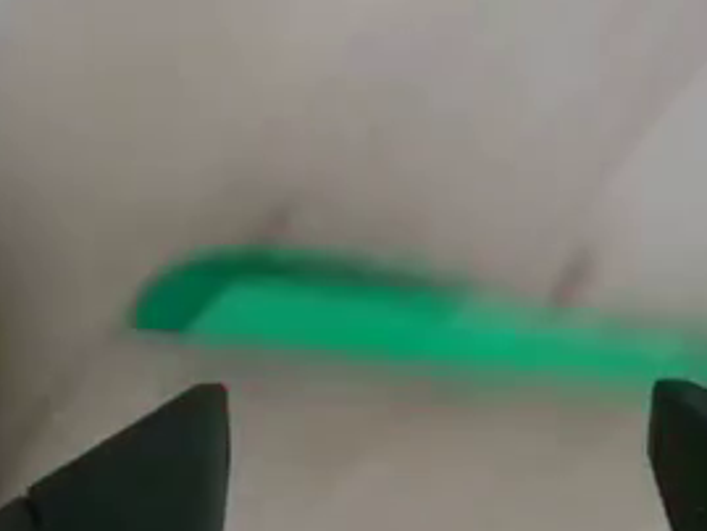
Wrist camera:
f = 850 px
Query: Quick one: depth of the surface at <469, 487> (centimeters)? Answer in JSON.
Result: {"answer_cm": 14.2}
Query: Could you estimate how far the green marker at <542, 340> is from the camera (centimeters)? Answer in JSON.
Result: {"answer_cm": 14.1}
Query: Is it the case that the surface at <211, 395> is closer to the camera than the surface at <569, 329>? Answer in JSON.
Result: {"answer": true}
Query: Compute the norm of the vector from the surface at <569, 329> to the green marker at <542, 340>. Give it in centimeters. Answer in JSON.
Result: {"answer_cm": 0.5}
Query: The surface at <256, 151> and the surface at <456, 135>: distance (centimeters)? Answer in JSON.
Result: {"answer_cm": 3.3}
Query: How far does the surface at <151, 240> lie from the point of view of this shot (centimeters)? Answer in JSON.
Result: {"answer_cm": 13.9}
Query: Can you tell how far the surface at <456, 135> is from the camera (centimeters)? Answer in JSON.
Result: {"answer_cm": 13.9}
